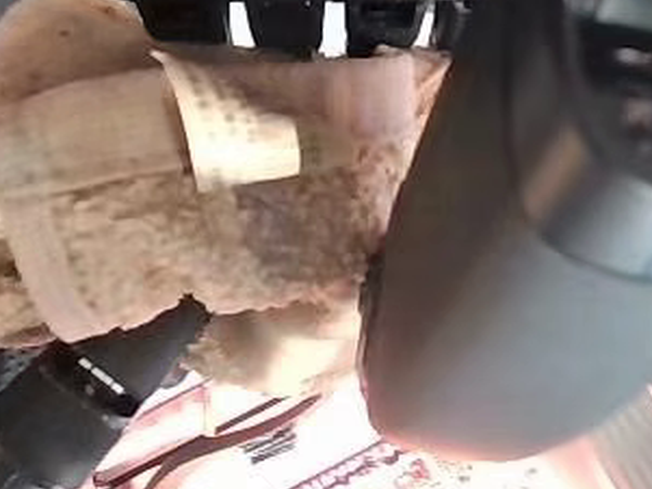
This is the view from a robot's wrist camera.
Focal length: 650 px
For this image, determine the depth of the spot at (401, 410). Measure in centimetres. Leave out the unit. 10.1
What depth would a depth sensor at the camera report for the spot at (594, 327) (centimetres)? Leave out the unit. 7.4
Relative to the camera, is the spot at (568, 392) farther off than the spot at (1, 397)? no
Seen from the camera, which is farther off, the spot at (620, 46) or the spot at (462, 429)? spot at (462, 429)
